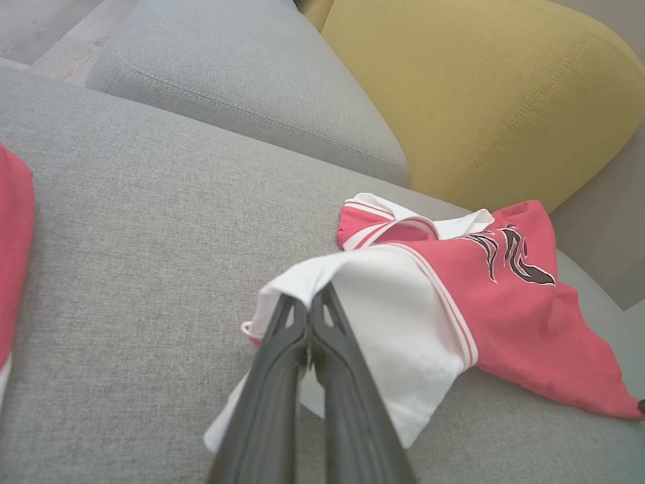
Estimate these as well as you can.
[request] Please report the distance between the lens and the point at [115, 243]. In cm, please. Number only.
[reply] 16.9
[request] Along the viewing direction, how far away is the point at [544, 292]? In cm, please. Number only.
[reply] 26.8
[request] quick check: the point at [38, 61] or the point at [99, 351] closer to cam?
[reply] point at [99, 351]
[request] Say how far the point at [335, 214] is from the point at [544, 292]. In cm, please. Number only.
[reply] 18.2
